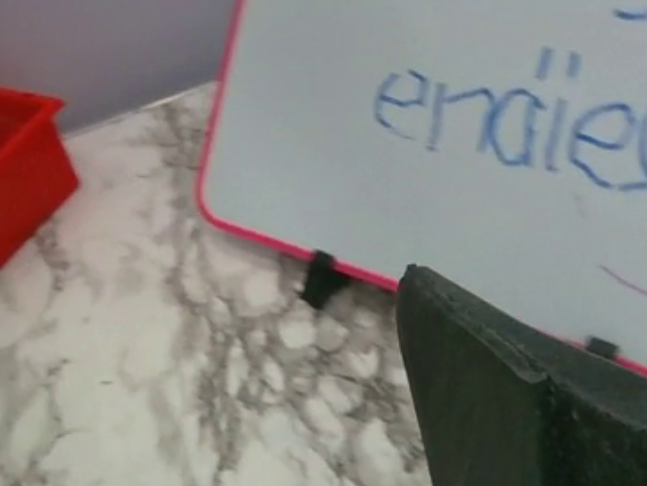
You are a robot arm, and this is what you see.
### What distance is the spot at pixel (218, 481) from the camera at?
Maybe 0.400m.

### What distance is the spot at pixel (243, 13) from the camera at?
Maybe 0.492m.

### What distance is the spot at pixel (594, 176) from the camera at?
Maybe 0.391m.

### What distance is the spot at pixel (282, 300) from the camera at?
Maybe 0.480m.

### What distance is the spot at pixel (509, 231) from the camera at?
Maybe 0.411m.

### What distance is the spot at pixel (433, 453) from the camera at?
Maybe 0.133m.

